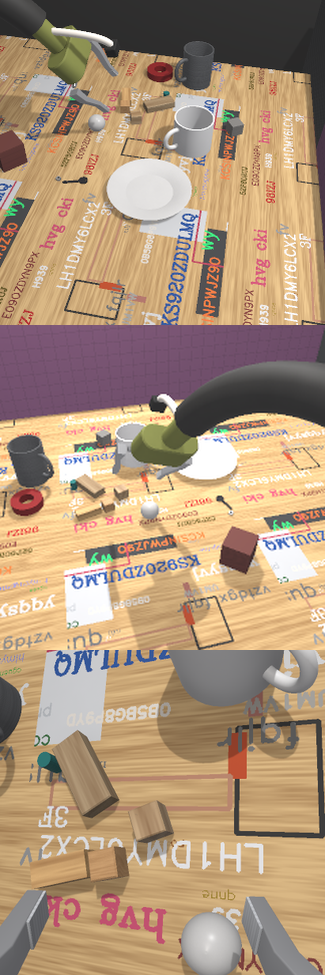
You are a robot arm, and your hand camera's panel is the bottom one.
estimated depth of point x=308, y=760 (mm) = 213
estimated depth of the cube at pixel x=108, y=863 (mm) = 223
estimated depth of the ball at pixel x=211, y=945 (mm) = 176
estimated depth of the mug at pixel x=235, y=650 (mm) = 176
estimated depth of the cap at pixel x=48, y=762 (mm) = 260
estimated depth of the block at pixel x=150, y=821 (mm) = 216
